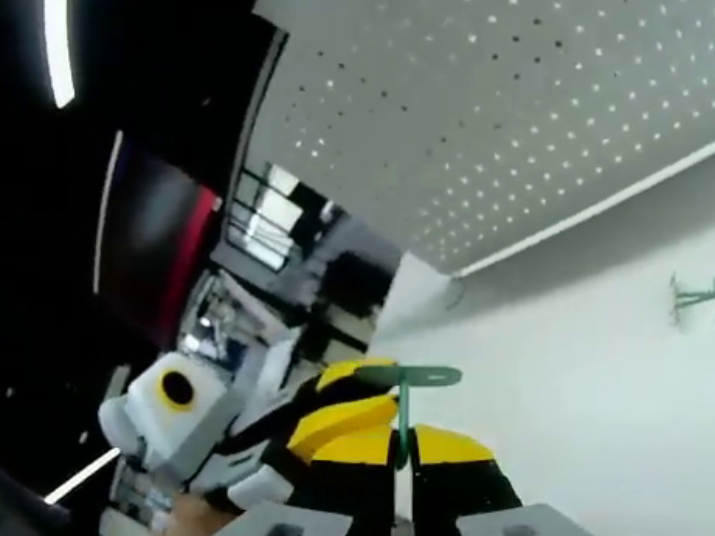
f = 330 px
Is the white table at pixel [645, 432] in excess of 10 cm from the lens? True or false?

true

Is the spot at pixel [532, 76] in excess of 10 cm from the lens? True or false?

true

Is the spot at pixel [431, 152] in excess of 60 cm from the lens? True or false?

false

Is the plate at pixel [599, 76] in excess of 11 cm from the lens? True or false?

true

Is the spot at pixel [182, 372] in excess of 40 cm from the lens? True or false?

false

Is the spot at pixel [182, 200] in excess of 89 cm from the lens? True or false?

false

